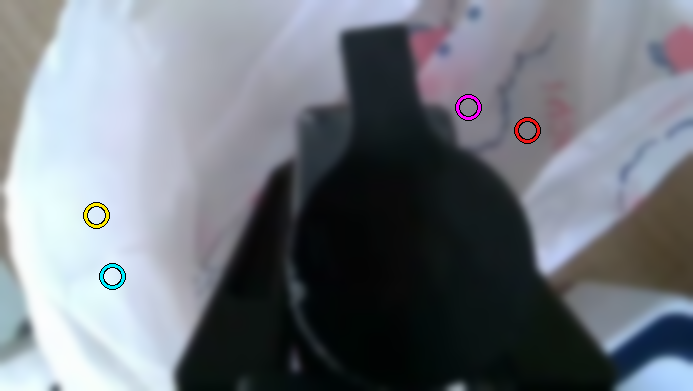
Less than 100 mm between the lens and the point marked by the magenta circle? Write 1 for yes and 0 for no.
0
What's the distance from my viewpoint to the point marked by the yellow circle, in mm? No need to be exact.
154 mm
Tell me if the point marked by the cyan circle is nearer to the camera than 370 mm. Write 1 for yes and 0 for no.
1
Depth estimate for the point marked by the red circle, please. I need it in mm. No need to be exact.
222 mm
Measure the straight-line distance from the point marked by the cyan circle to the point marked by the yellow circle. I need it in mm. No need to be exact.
26 mm
